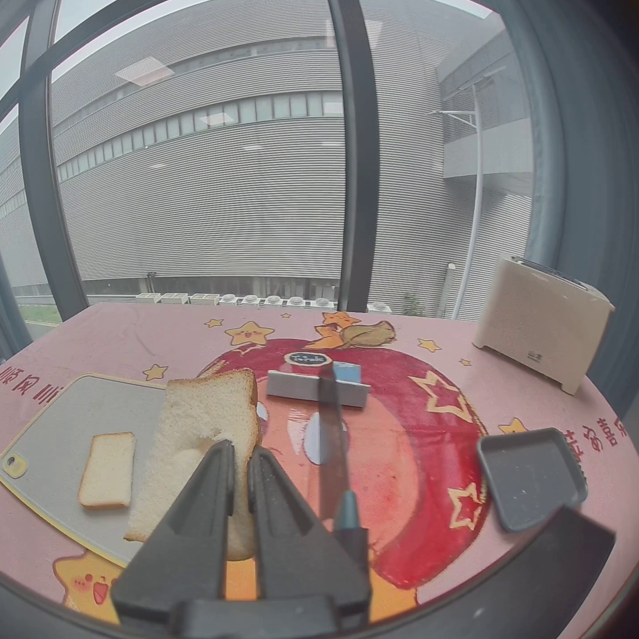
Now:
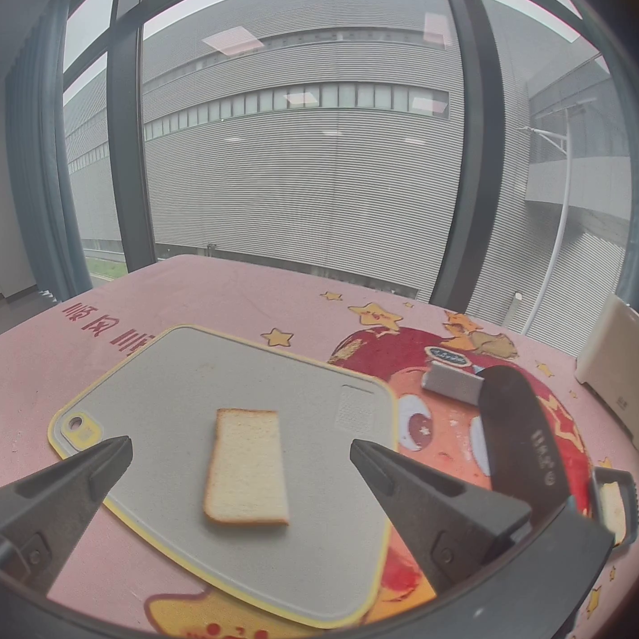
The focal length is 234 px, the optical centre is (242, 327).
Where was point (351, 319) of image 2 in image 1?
[224, 342]
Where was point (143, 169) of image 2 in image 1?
[61, 217]
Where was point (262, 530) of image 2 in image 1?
[116, 512]
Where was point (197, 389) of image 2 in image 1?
[87, 424]
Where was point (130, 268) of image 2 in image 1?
[63, 316]
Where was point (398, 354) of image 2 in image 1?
[256, 366]
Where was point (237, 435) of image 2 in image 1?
[103, 451]
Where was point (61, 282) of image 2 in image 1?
[1, 339]
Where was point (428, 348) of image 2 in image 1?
[288, 355]
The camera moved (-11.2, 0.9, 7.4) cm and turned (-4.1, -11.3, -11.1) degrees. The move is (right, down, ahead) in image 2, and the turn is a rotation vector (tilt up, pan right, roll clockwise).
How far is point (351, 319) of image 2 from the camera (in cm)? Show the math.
Match in image 1: (224, 342)
Lens distortion: too large to triangulate
Estimated depth ≈ 31.4 cm
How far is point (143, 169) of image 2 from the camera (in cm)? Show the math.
Match in image 1: (61, 217)
Lens distortion: too large to triangulate
Estimated depth ≈ 107.0 cm
